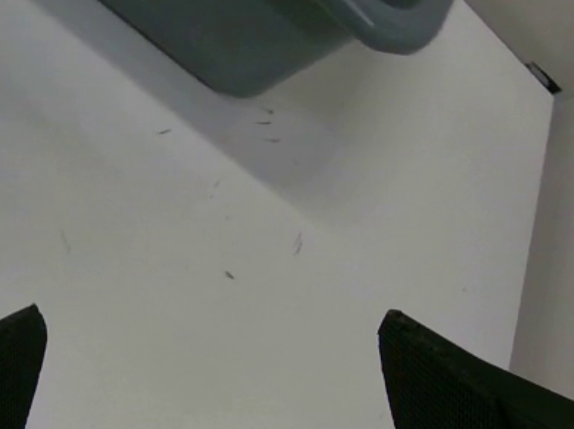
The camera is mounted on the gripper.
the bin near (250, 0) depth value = 30.5 cm
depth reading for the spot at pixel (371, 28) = 27.6 cm
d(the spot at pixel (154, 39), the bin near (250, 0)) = 9.1 cm
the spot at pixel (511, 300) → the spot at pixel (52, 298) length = 39.7 cm
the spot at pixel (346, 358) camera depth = 39.5 cm
